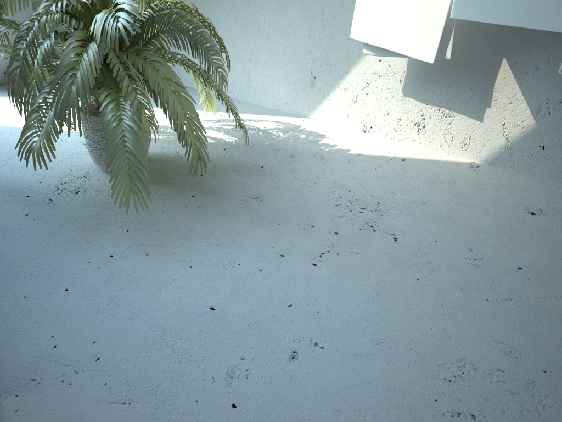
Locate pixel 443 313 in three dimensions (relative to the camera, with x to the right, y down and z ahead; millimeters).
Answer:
(486, 306, 1453)

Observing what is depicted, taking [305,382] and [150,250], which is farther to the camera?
[150,250]

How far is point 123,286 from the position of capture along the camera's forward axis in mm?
1527

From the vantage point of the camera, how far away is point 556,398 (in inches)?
47.5

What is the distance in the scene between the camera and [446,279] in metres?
1.58

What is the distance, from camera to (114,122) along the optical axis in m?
1.61

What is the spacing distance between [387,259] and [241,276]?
1.65 ft

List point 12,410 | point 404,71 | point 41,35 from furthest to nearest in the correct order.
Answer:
point 404,71, point 41,35, point 12,410

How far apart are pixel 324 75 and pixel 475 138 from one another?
839mm

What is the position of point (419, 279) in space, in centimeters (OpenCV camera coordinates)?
(45, 22, 158)

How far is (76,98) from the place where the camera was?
1608 mm

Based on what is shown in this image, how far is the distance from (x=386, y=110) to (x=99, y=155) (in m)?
1.40

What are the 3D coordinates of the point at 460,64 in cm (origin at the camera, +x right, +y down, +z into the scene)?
(80, -66, 218)

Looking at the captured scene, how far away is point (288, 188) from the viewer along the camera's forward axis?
207cm

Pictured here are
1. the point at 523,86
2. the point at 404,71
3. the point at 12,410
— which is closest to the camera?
the point at 12,410

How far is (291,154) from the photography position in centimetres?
236

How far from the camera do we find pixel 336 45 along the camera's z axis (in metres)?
2.48

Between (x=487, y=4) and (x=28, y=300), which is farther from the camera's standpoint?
(x=487, y=4)

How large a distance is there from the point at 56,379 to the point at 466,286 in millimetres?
1219

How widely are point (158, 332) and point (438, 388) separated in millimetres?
761

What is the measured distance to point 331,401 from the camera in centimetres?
119

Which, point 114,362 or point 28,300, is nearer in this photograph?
point 114,362

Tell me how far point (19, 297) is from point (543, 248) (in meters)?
1.76
